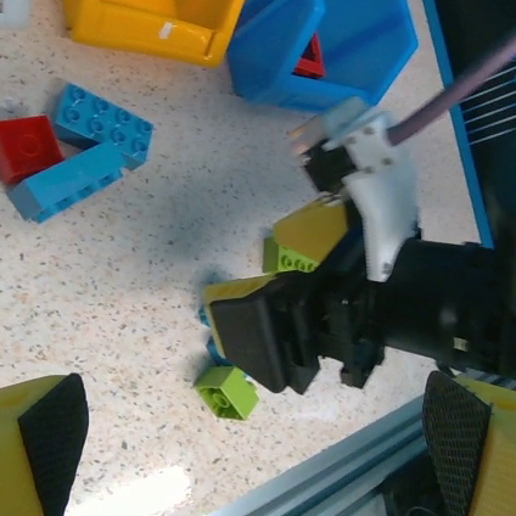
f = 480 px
Looking through the camera, which side of the lime green lego @ <223, 388> does the red lego @ <23, 147> not sit on, right or left?
right
Sweeping the blue brick @ <88, 121> away from the lime green lego @ <223, 388> means moving it which way in the image, right or left?
left
Compared with the blue brick @ <88, 121>, does the lime green lego @ <223, 388> have more room between it and the photo's top edge?
yes
